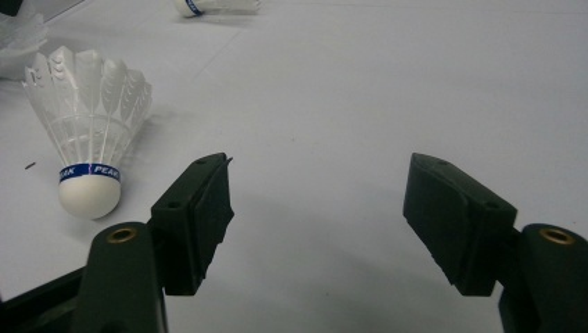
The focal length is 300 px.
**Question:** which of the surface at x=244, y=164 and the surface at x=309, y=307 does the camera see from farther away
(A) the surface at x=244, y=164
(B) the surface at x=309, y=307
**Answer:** A

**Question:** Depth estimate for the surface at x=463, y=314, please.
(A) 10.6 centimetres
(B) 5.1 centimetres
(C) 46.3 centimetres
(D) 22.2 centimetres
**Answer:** A

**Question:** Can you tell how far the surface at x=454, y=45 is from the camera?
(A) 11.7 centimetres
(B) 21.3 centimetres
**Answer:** B

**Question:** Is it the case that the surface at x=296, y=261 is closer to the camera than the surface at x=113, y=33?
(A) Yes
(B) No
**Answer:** A

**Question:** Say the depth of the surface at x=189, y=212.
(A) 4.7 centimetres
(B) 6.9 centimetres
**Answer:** B

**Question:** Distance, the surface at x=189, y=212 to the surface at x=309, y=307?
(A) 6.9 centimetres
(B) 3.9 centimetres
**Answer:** A

